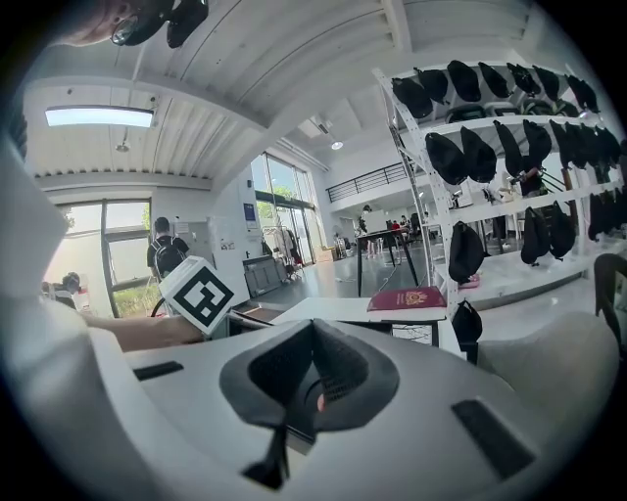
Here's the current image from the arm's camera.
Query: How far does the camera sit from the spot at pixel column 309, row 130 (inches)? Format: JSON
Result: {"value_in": 164.5}
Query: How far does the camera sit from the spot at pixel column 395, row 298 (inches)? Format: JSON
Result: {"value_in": 16.3}
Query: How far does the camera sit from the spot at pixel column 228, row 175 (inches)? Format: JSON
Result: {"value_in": 92.1}
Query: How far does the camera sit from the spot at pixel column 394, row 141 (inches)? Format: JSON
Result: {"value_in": 39.4}
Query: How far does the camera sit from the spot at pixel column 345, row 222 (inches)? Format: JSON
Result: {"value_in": 208.5}
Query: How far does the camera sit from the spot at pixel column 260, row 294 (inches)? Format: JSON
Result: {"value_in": 108.1}
